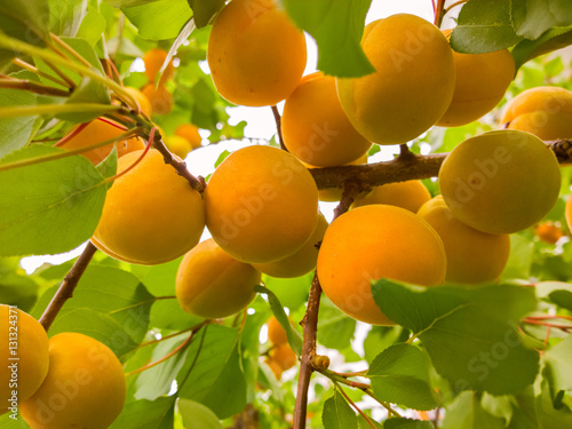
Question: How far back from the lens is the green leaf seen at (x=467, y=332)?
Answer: 25.0 cm

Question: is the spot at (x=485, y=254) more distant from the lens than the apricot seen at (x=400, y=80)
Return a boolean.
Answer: true

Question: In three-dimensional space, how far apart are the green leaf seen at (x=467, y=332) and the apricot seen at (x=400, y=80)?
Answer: 9.2 cm

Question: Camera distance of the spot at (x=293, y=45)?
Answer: 30.7 cm

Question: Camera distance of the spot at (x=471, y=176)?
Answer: 30.6 cm

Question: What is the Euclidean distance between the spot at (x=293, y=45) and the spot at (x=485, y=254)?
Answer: 12.1 cm

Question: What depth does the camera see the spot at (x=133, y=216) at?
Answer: 28.9 cm

